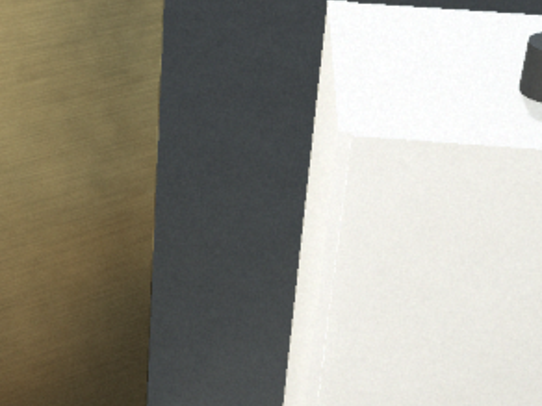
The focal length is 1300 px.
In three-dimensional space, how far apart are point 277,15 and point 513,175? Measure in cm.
139.9 cm
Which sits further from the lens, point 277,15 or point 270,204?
Point 277,15
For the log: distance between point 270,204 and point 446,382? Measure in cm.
81.2 cm
